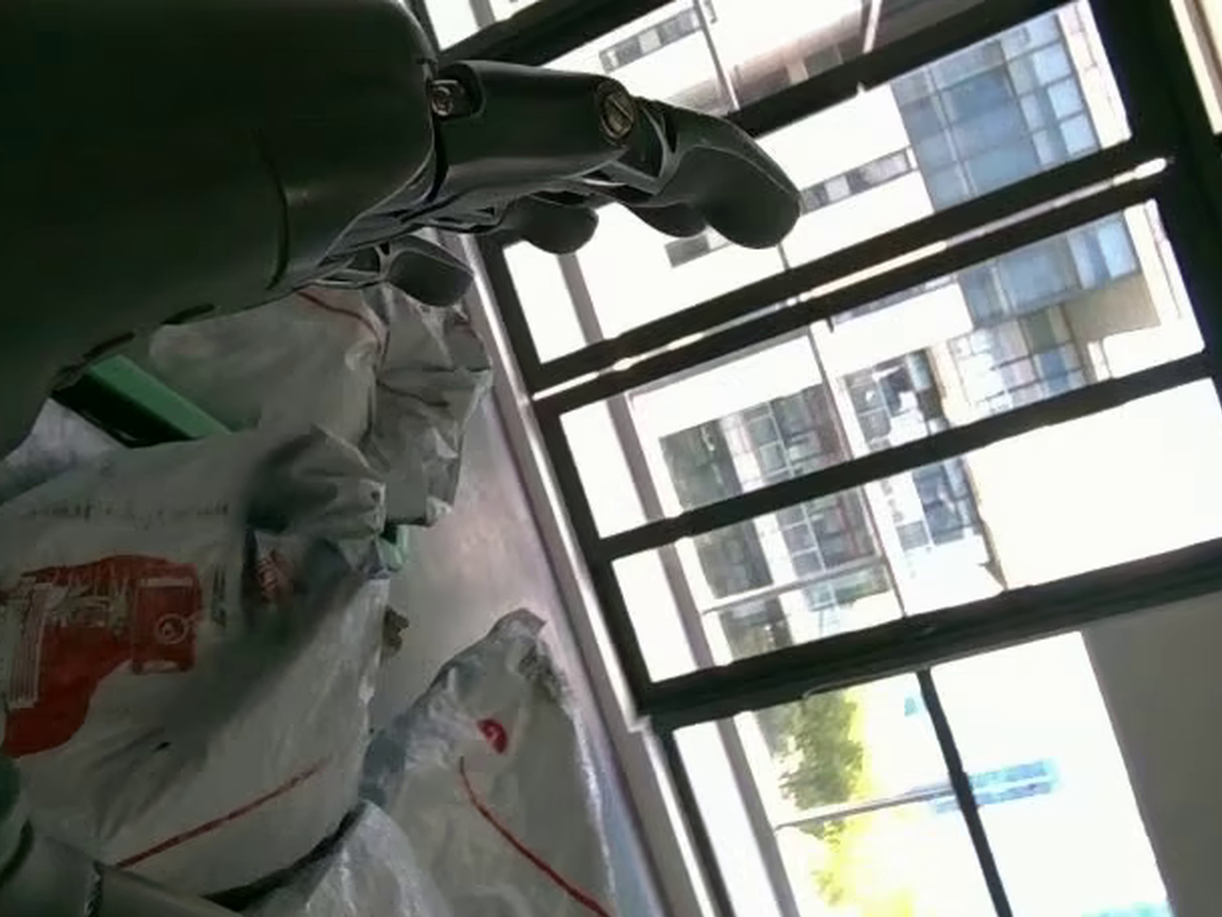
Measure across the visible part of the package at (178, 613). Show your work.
Physical span ≈ 13.0 cm
Endpoints: (153, 448), (220, 890)
Span in pixels = √((220 − 153)² + (890 − 448)²) = 447 px
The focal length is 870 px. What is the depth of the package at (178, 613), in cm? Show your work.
Distance = focal length × physical span ÷ span in pixels = 870 × 13.0 ÷ 447 = 25.3 cm
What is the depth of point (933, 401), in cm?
220.2
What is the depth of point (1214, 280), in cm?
195.3
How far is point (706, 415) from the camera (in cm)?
242.2
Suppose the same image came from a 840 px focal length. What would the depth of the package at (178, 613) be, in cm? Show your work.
Distance = focal length × physical span ÷ span in pixels = 840 × 13.0 ÷ 447 = 24.4 cm
